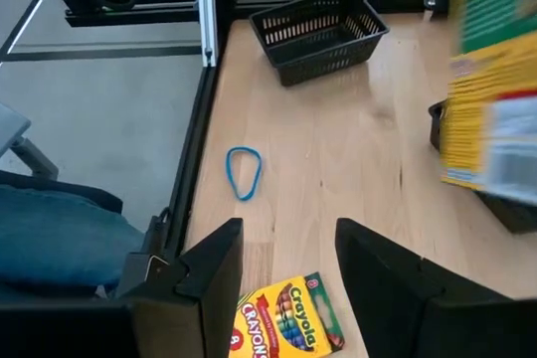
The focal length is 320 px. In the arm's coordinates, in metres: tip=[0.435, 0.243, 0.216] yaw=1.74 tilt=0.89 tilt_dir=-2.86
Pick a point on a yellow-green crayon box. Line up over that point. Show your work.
Yellow-green crayon box: at (285, 323)
Where the gripper would land: (307, 314)
Gap right in the image ≈ -0.020 m
Gap up in the image ≈ -0.007 m
Image right, in the arm's axes = (cos(yaw), sin(yaw)) = (cos(1.74), sin(1.74)) = (-0.168, 0.986)
Image up, in the arm's axes = (-sin(yaw), cos(yaw)) = (-0.986, -0.168)
Move = gap right × image right + gap up × image up = -0.020 × (-0.168, 0.986) + (-0.007) × (-0.986, -0.168) = (0.010, -0.019) m
Goal = tip + move = (0.435, 0.243) + (0.010, -0.019) = (0.445, 0.224) m
Length of the move = √(0.010² + (-0.019)²) = 0.021 m
Already lined up (within 0.02 m)? 0.021 ≥ 0.02, so no
